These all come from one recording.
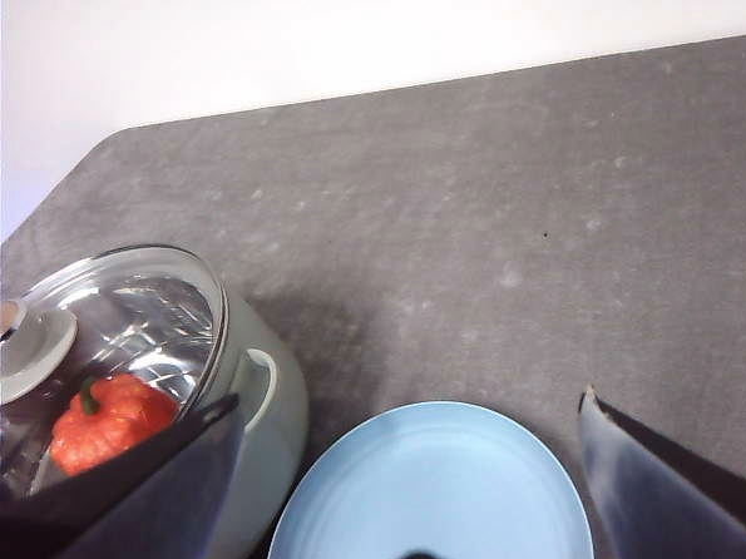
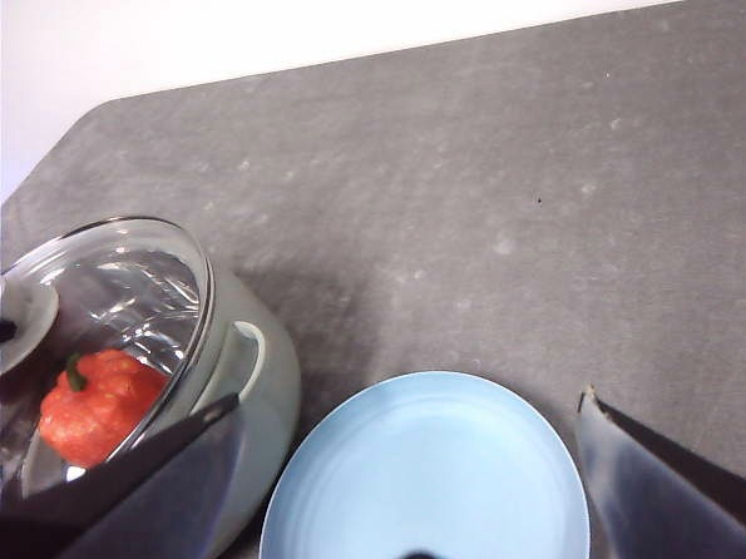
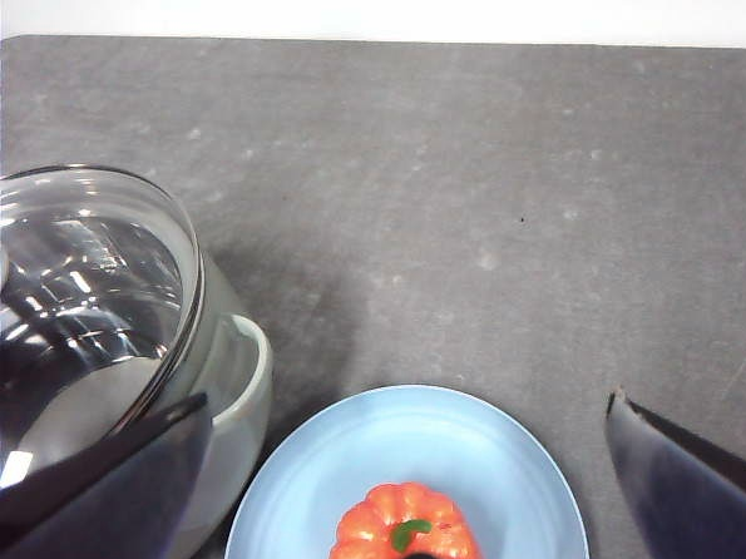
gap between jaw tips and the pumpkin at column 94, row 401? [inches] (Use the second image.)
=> About 12.0in
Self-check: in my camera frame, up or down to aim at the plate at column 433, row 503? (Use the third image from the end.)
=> Down
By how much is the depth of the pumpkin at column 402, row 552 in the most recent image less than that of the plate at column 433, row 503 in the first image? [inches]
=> 3.8in
